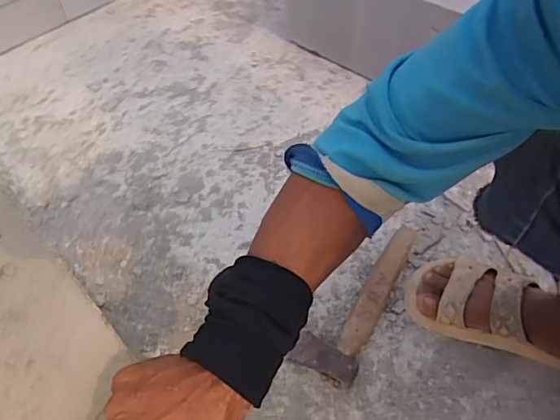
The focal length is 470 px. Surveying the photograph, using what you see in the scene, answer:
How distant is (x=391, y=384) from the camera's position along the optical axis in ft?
1.905

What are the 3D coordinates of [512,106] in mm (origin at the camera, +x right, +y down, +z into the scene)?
(140, -63, 281)

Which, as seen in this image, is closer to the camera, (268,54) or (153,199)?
(153,199)

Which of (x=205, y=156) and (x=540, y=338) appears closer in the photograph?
(x=540, y=338)

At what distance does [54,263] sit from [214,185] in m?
0.519

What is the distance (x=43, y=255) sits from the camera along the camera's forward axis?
279 millimetres

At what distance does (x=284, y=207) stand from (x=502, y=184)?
0.580 feet

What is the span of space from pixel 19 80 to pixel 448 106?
100.8 cm

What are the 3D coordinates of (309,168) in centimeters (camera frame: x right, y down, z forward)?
(2.4, -3.4, 37.8)

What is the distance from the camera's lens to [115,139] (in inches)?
35.30

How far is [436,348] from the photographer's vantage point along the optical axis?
608mm

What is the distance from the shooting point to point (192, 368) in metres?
0.336

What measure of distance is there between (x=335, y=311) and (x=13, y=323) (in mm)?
438

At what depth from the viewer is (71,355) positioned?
1.126ft

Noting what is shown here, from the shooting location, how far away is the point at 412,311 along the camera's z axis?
0.634 m

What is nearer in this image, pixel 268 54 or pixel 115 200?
pixel 115 200

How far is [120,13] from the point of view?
3.921 ft

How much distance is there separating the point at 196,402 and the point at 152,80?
2.749ft

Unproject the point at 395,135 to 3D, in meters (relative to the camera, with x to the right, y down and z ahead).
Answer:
(0.086, -0.055, 0.344)

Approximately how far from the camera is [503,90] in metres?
0.282

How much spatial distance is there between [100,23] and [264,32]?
41.0cm

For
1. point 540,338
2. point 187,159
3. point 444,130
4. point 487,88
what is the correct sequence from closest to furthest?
point 487,88 → point 444,130 → point 540,338 → point 187,159

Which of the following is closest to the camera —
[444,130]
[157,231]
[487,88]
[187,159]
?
[487,88]
